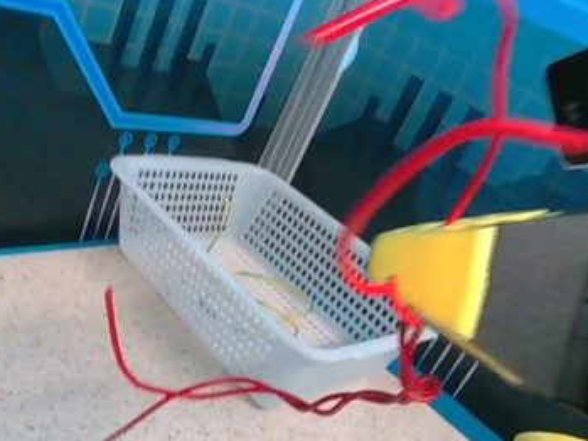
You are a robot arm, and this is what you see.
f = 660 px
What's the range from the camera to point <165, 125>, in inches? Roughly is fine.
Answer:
~30 inches
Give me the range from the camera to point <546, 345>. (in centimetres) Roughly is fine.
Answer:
~21 centimetres
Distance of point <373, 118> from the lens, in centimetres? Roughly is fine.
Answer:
~85 centimetres
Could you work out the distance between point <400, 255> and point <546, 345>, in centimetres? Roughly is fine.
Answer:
~5 centimetres
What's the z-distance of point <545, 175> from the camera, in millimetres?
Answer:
~735 millimetres
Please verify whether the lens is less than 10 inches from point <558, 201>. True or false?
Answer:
false
